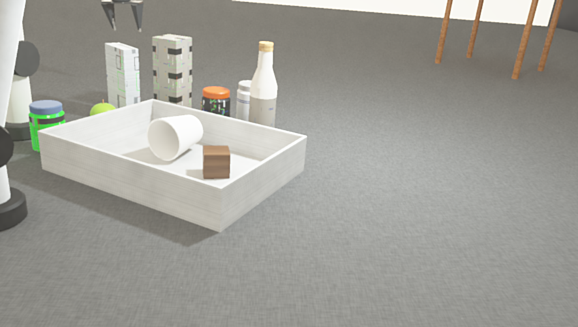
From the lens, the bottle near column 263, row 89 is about 1.035 meters away.
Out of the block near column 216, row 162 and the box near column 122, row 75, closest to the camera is the block.
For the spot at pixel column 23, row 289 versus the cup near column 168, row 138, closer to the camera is the spot at pixel column 23, row 289.
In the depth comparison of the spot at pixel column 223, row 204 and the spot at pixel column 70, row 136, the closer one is the spot at pixel column 223, row 204.
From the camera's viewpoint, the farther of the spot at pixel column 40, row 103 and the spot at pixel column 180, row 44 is the spot at pixel column 180, row 44.
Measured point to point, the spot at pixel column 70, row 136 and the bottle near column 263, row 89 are 0.399 meters apart.
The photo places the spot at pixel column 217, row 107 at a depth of 1.061 meters.
